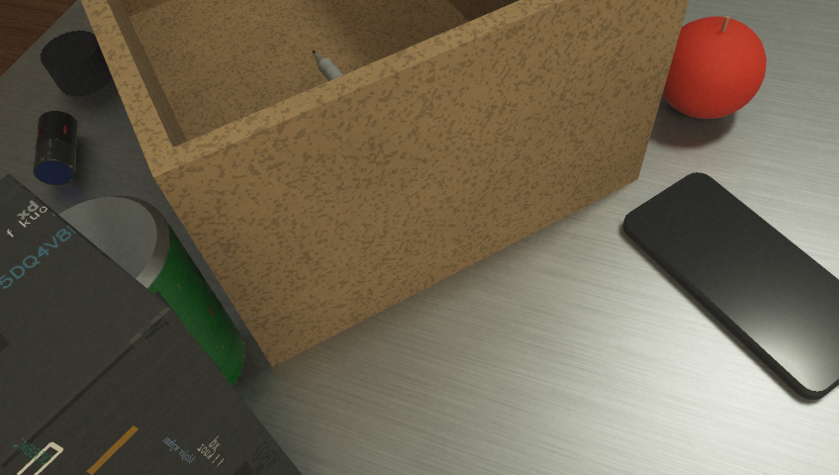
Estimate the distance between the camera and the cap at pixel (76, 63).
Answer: About 51.6 centimeters
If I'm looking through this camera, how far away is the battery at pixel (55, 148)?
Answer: About 47.1 centimeters
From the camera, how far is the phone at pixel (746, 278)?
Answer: About 38.9 centimeters
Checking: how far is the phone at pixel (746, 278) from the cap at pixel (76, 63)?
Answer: About 49.0 centimeters
